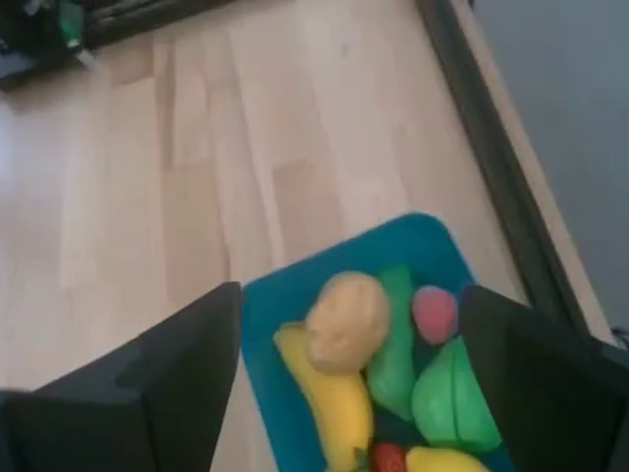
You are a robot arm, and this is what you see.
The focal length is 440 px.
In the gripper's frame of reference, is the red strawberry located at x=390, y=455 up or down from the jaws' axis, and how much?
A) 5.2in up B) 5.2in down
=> B)
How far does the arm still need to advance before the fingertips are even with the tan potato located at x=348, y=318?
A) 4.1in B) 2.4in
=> A)
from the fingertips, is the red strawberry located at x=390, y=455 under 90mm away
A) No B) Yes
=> A)
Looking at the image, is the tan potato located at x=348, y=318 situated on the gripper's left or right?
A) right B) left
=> A)
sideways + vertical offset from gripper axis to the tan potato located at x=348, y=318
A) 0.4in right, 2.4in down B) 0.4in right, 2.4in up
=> A)
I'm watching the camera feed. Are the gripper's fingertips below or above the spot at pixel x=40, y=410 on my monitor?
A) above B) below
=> A)
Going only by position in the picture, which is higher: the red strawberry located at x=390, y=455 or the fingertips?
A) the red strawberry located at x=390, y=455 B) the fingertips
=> B)
